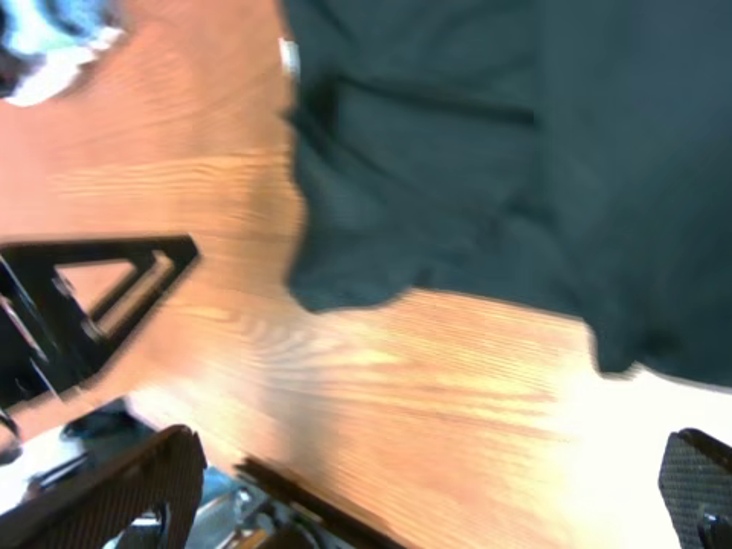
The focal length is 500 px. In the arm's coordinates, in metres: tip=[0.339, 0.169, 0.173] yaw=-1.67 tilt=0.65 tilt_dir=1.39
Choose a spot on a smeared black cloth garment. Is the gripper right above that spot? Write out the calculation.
Smeared black cloth garment: at (630, 165)
Spot straight below the gripper: (653, 249)
Offset right in the image ≈ -0.012 m
Offset up in the image ≈ 0.034 m
Image right, in the arm's axes = (cos(yaw), sin(yaw)) = (cos(-1.67), sin(-1.67)) = (-0.099, -0.995)
Image up, in the arm's axes = (-sin(yaw), cos(yaw)) = (0.995, -0.099)
Move = offset right × image right + offset up × image up = -0.012 × (-0.099, -0.995) + 0.034 × (0.995, -0.099) = (0.035, 0.009) m
New position = tip + move = (0.339, 0.169) + (0.035, 0.009) = (0.374, 0.178) m
Length of the move = √(0.035² + 0.009²) = 0.036 m
Lined up (within 0.02 m)? 0.036 ≥ 0.02, so no
